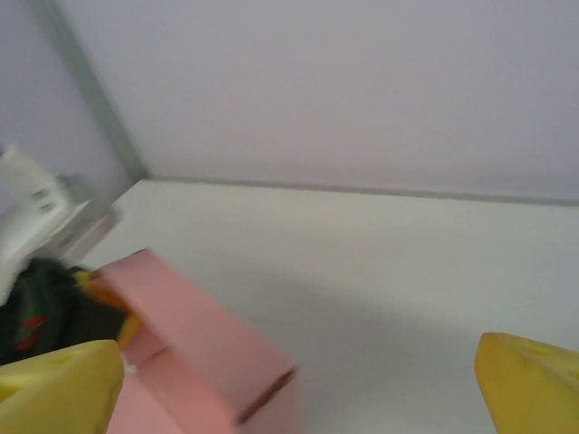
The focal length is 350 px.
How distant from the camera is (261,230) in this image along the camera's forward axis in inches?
22.66

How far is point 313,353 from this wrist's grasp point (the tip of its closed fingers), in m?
0.314

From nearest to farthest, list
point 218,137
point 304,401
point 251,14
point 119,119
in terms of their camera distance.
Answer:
point 304,401
point 251,14
point 218,137
point 119,119

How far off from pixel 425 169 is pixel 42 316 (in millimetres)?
494

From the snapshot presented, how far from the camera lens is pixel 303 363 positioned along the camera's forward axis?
1.245ft

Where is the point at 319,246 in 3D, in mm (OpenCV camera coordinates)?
(41, 43, 517)

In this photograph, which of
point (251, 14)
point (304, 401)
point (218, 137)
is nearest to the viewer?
point (304, 401)

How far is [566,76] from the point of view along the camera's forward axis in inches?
15.35

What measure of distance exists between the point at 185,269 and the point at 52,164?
363 millimetres

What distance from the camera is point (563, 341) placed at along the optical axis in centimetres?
34.3

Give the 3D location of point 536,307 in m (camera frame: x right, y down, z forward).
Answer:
(0.263, 0.098, 0.375)

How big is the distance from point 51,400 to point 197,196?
652mm

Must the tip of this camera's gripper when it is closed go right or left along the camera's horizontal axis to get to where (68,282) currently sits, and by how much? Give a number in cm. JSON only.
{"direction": "left", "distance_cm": 11.6}

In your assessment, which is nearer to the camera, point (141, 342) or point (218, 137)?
point (141, 342)

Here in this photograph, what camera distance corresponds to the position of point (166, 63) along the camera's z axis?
1.976ft

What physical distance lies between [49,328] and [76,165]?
633 mm

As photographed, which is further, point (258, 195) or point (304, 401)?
point (258, 195)

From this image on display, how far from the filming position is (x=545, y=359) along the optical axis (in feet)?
0.245

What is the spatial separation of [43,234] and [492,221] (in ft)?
1.672

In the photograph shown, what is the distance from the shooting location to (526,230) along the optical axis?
1.515 ft

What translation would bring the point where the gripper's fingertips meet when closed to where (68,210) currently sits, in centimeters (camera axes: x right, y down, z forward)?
(-10.7, -3.9, 7.3)

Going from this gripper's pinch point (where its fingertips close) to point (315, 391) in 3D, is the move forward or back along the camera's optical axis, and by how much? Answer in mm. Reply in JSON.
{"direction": "forward", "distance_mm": 259}

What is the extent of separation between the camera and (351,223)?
543mm

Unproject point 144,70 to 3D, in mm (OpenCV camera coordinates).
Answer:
(-266, -263, 633)

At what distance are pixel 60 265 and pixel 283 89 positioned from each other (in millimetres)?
440

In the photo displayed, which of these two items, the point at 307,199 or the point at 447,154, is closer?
the point at 447,154

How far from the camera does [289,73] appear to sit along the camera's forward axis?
1.714ft
